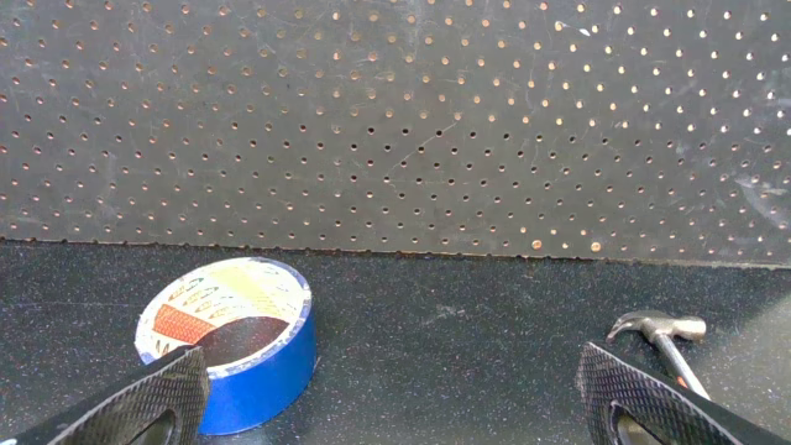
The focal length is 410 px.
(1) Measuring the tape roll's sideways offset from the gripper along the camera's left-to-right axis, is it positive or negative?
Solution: Negative
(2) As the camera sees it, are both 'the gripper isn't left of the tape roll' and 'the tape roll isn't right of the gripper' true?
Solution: Yes
